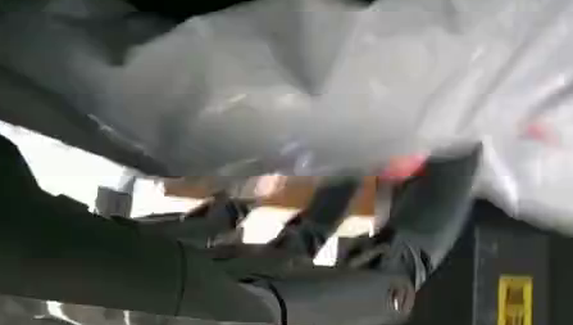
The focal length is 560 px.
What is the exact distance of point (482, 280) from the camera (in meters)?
0.323

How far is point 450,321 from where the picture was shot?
319 millimetres

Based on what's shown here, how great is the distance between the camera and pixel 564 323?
0.321m

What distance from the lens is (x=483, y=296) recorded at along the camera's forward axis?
32.1 centimetres
